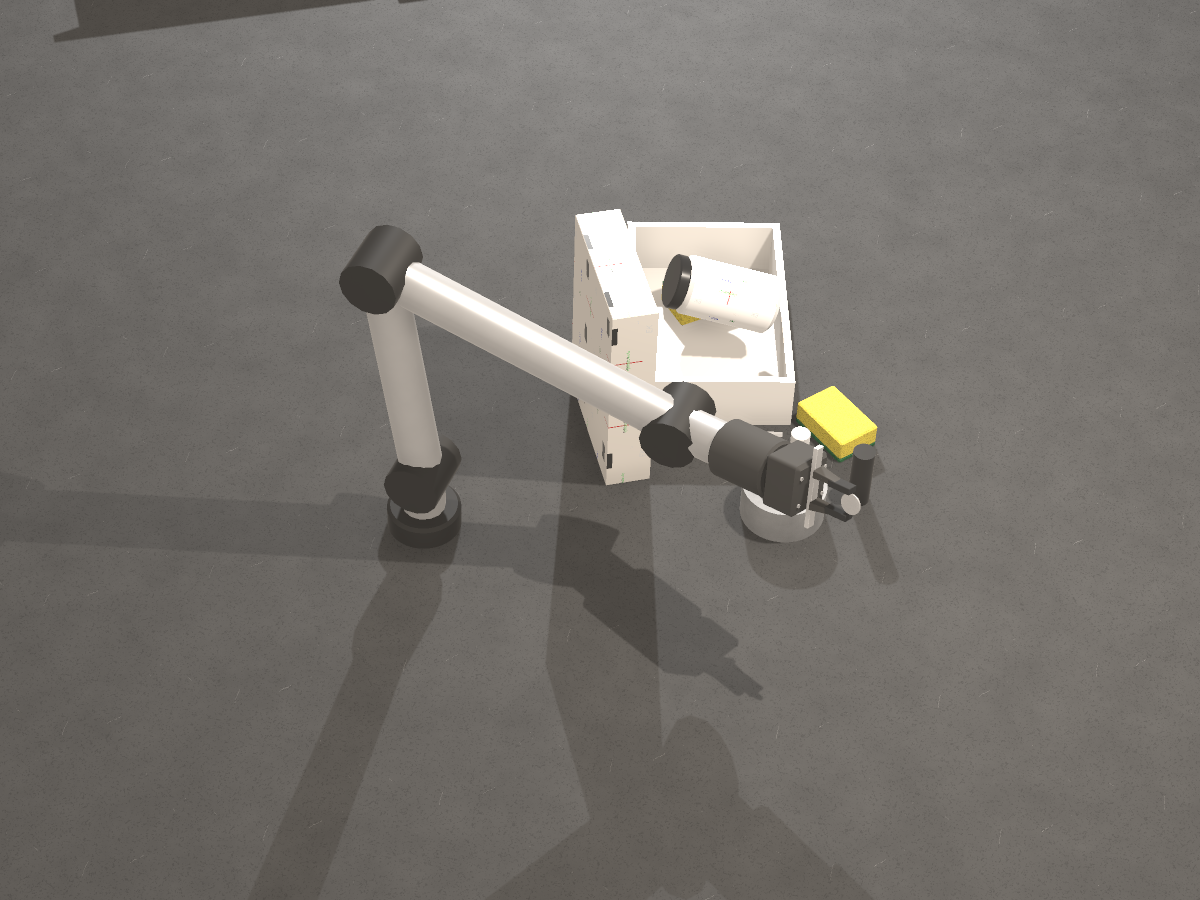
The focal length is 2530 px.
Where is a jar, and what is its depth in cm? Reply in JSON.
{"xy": [722, 293], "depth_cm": 315.8}
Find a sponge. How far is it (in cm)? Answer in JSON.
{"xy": [835, 423], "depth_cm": 313.7}
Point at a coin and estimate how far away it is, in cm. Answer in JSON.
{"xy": [850, 504], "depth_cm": 275.5}
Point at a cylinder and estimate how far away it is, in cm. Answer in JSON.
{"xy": [862, 471], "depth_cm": 304.3}
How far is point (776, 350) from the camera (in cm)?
326.8
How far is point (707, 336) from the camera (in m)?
3.286
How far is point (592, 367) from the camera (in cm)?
283.1
